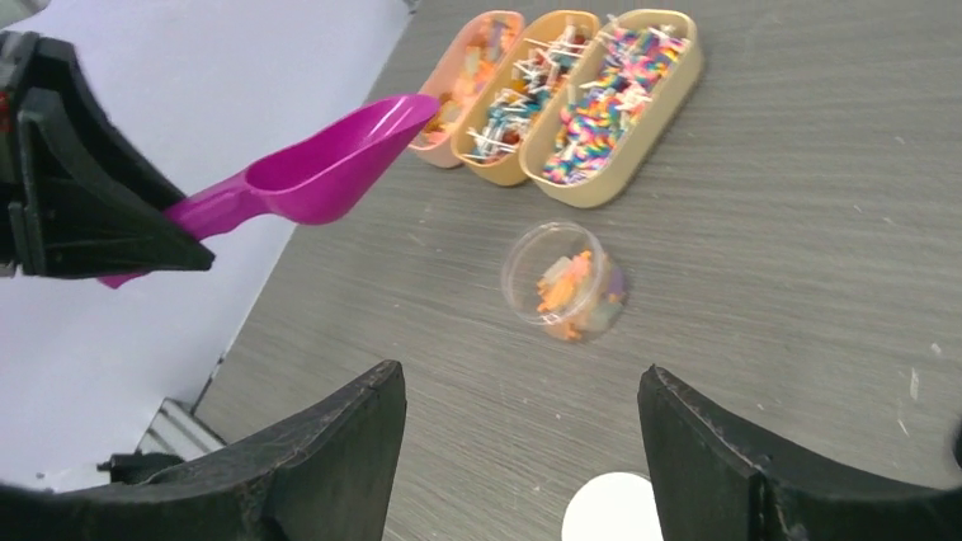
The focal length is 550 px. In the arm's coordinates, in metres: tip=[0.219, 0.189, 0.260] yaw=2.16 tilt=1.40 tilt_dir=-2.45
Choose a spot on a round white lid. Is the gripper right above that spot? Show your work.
Round white lid: at (617, 540)
Going straight down, the gripper lands at: (731, 508)
Gap right in the image: about -0.073 m
Gap up in the image: about -0.015 m
Image right, in the arm's axes = (cos(yaw), sin(yaw)) = (cos(2.16), sin(2.16)) = (-0.556, 0.831)
Image up, in the arm's axes = (-sin(yaw), cos(yaw)) = (-0.831, -0.556)
Move = gap right * image right + gap up * image up = -0.073 * (-0.556, 0.831) + (-0.015) * (-0.831, -0.556) = (0.053, -0.052) m
New position = tip + move = (0.219, 0.189) + (0.053, -0.052) = (0.272, 0.137) m
Distance to move = sqrt(0.053^2 + (-0.052)^2) = 0.074 m
Lined up (within 0.02 m)? 0.074 >= 0.02, so no
